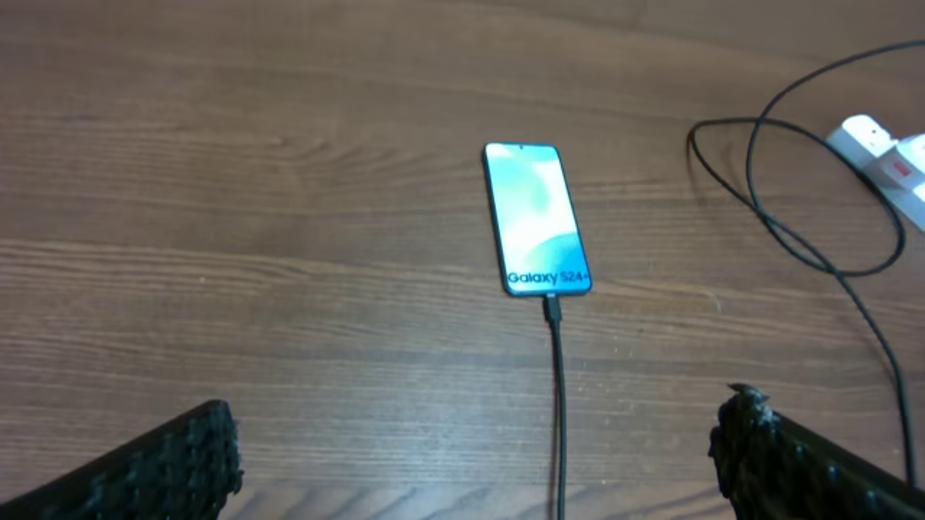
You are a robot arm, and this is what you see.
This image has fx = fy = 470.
required lateral move for the phone @ <541, 247>: right
the phone @ <541, 247> approach-axis distance ahead of gripper: 296mm
